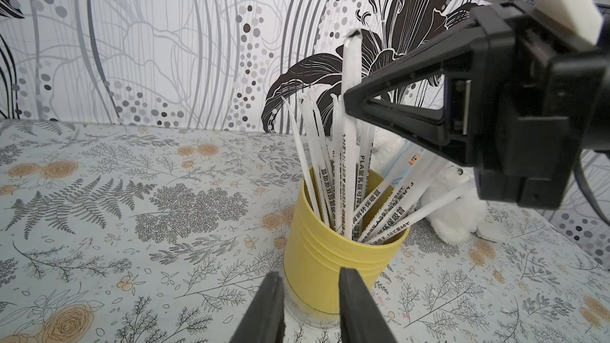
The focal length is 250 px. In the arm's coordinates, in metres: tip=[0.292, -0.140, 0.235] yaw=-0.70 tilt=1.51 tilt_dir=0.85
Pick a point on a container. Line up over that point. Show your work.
Container: at (317, 251)
Spot straight below the gripper: below the image
Offset right in the image ≈ 0.037 m
Offset up in the image ≈ 0.094 m
Image right, in the arm's axes = (cos(yaw), sin(yaw)) = (cos(-0.70), sin(-0.70)) = (0.765, -0.644)
Image up, in the arm's axes = (-sin(yaw), cos(yaw)) = (0.644, 0.765)
Move = offset right × image right + offset up × image up = 0.037 × (0.765, -0.644) + 0.094 × (0.644, 0.765) = (0.089, 0.048) m
New position = tip + move = (0.292, -0.140) + (0.089, 0.048) = (0.381, -0.092) m
Distance to move = √(0.089² + 0.048²) = 0.101 m
Lined up already (within 0.02 m)? 0.101 ≥ 0.02, so no
